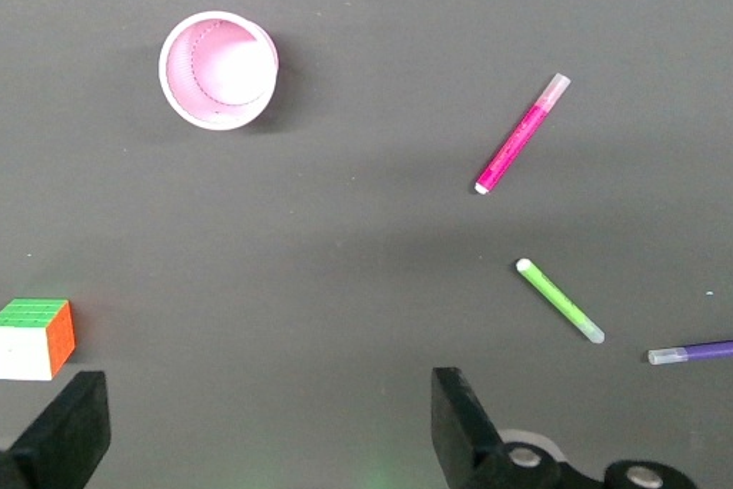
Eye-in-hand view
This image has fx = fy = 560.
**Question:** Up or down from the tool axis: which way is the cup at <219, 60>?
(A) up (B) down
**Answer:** A

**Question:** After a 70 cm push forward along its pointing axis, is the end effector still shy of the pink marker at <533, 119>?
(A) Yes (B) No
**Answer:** B

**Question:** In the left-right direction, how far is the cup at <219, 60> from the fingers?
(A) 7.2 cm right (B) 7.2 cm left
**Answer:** B

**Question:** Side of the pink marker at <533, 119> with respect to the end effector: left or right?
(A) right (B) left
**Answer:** A

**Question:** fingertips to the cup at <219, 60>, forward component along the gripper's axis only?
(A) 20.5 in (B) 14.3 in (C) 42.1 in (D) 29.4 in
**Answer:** B

